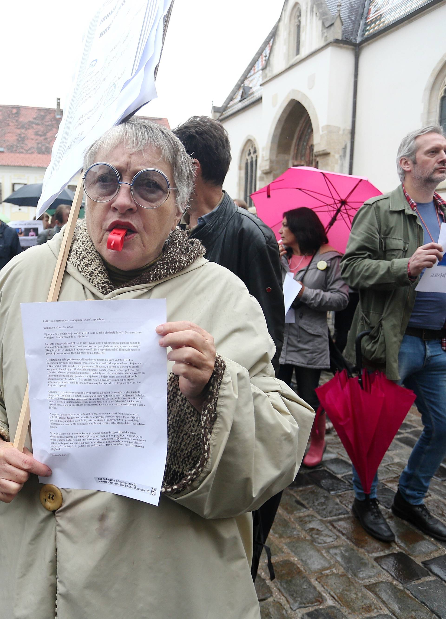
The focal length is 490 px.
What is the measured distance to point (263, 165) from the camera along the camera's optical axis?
61.5 feet

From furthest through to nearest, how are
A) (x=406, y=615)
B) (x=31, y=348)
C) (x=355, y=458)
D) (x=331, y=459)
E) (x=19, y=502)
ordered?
1. (x=331, y=459)
2. (x=355, y=458)
3. (x=406, y=615)
4. (x=19, y=502)
5. (x=31, y=348)

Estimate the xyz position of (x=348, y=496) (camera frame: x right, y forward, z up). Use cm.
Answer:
(92, 360, -137)

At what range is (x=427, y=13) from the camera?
38.0 ft

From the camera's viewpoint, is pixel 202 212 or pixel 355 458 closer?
pixel 202 212

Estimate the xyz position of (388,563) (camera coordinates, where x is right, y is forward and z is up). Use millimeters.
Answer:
(949, 2807, -1455)

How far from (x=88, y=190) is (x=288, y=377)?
306 cm

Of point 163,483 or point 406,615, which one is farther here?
point 406,615

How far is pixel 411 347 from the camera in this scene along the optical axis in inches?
119

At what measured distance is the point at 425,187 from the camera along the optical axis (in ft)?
9.92

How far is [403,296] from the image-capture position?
9.97 ft

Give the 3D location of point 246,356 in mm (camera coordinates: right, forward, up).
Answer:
(65, 1345, -130)

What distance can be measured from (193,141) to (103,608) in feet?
6.40

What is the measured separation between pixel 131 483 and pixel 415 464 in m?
2.62

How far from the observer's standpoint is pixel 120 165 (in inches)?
54.6

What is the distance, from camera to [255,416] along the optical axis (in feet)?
4.10

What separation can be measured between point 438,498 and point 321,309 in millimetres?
1637

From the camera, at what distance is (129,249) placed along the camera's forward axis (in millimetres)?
1393

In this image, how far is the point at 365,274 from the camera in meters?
3.03

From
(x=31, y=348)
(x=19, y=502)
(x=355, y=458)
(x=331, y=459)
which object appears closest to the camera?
(x=31, y=348)

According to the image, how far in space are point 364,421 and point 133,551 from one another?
212cm

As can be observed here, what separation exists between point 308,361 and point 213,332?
2.78m

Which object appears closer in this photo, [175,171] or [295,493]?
[175,171]
